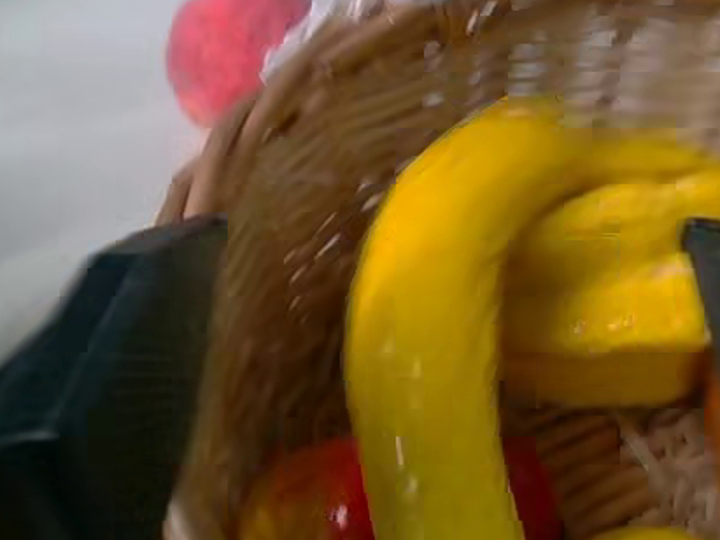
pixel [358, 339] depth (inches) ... 5.6
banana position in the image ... [438, 388]
